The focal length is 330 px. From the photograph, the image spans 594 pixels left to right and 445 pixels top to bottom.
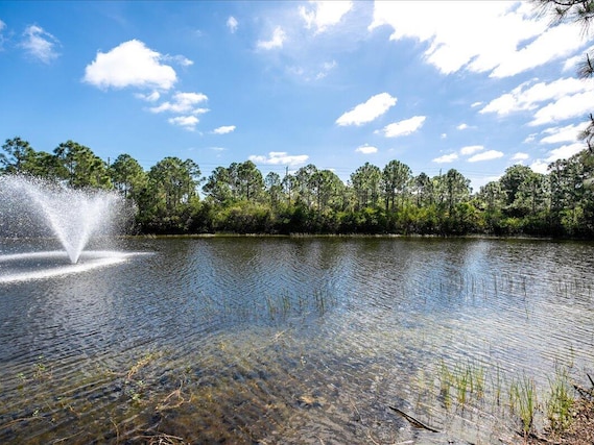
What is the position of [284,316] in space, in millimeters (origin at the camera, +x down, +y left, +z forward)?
(4284, 565, 14901)

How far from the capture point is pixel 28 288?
1908 cm

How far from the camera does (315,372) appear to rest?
9.43 metres

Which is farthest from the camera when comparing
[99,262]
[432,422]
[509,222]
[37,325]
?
[509,222]

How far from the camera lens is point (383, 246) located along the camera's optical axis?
49266mm

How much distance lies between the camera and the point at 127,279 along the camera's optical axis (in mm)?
22328

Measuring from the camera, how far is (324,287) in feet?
69.2

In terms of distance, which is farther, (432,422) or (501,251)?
(501,251)

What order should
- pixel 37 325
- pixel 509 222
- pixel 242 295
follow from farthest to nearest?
pixel 509 222, pixel 242 295, pixel 37 325

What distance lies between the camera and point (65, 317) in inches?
565

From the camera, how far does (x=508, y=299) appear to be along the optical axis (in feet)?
59.5

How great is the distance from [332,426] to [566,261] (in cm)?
3755

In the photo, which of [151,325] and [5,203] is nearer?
[151,325]

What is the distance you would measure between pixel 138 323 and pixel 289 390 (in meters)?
8.32

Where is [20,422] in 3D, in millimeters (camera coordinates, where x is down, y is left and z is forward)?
(4325, 5960, 7106)

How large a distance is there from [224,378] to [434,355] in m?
6.63

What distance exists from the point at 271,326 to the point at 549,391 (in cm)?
911

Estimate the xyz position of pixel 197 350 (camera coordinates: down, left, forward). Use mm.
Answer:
(4314, 3323, 11010)

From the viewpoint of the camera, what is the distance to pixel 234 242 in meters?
54.9

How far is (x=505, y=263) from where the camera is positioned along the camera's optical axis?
32513mm

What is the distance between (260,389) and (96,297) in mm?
13347

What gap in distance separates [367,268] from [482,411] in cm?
2133

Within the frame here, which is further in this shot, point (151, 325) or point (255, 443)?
point (151, 325)
